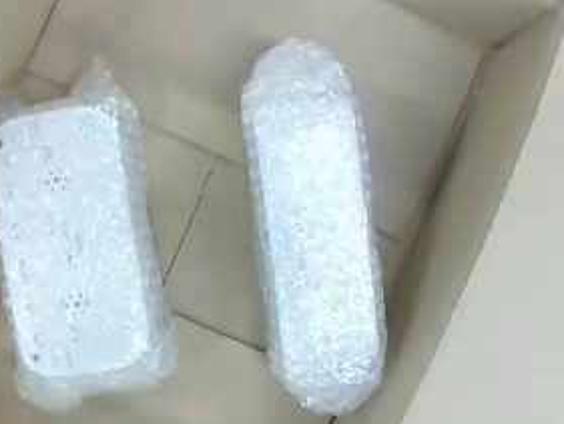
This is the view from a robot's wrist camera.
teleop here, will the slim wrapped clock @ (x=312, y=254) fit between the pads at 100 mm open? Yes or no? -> yes
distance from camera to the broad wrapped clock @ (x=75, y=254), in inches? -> about 14.2 in
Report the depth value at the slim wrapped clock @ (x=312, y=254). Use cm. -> about 33.6 cm
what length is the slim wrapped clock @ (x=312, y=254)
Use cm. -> about 18.3 cm
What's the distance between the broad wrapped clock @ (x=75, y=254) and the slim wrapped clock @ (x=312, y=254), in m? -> about 0.118 m
